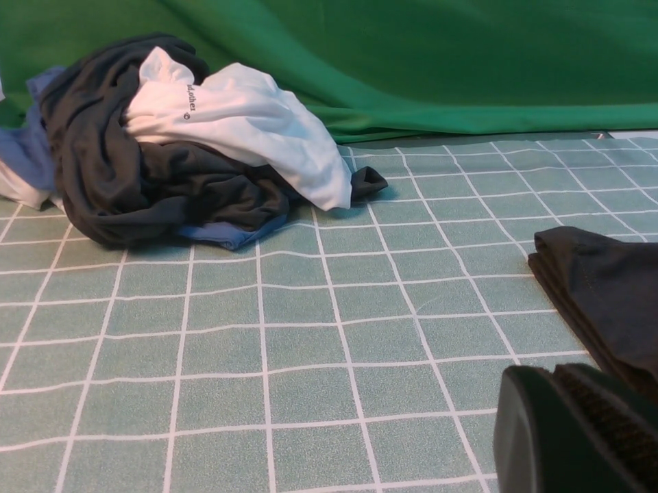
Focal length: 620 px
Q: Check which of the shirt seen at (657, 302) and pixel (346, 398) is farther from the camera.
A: the shirt seen at (657, 302)
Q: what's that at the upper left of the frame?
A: It's a crumpled pile of clothes or fabric in black, white and blue.
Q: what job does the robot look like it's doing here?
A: probably folding laundry
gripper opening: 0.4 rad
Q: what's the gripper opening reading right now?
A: 0.4 rad
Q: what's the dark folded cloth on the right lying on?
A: It's lying on the green surface with the white grid lines.
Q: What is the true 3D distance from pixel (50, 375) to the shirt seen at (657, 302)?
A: 35.9 cm
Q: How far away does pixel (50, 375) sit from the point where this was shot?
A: 33.3 cm
